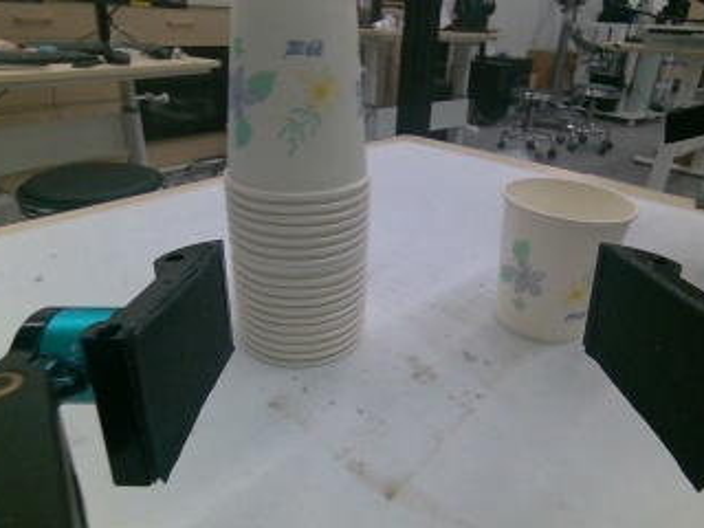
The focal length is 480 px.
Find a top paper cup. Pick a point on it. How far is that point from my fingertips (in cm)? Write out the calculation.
Where the fingertips would meet: at (406, 295), depth ≈ 11.4 cm
Top paper cup: at (295, 137), depth ≈ 19.8 cm
Ahead = object depth - fingertip depth = 19.8 - 11.4 = 8.4 cm
Right of the fingertips ≈ -3.9 cm
Down from the fingertips ≈ -6.0 cm
Distance = sqrt(ahead^2 + right^2 + down^2) = sqrt(8.4^2 + (-3.9)^2 + (-6.0)^2) = 11.0 cm
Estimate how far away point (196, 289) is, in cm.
8.6
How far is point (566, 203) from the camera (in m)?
0.291
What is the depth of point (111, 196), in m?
1.048
